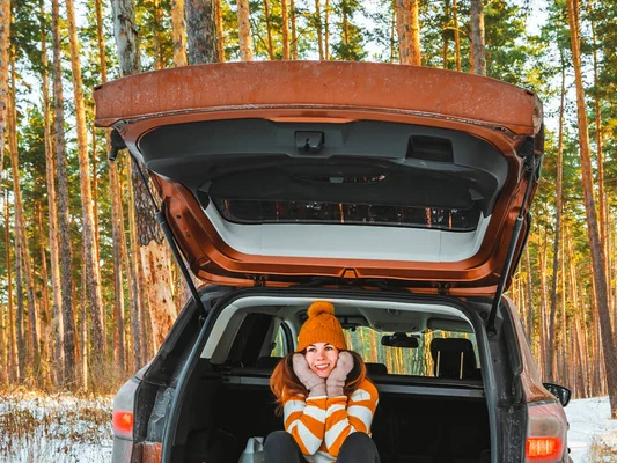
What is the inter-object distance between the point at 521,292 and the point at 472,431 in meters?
43.1

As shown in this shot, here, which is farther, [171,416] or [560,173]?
[560,173]

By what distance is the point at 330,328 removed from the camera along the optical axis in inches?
145

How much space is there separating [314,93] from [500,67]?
2373cm

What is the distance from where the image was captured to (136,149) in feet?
9.88

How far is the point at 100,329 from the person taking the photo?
18529 mm

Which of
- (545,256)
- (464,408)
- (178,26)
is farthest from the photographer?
(545,256)

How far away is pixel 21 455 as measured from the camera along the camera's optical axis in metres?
6.81

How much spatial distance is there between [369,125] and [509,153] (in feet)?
1.75

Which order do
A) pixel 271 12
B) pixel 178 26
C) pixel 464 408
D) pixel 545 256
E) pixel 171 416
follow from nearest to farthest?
pixel 171 416 → pixel 464 408 → pixel 178 26 → pixel 271 12 → pixel 545 256

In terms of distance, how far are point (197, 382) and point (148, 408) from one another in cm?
42

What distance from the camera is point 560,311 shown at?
45149mm

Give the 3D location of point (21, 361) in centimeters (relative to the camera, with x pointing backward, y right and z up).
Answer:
(-3149, -1180, -535)

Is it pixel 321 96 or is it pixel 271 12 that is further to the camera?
pixel 271 12

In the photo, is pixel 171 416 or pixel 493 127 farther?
pixel 171 416

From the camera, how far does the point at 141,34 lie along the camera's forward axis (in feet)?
79.3

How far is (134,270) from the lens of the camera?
1059 inches

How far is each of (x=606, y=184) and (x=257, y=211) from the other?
90.1 ft

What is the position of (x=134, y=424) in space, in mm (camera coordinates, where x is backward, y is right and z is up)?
(-3063, -696, -773)

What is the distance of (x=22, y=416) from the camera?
807 centimetres

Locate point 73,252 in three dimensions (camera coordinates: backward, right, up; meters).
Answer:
(-34.69, -10.65, -0.97)

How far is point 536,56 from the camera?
90.3ft

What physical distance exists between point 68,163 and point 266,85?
29611mm
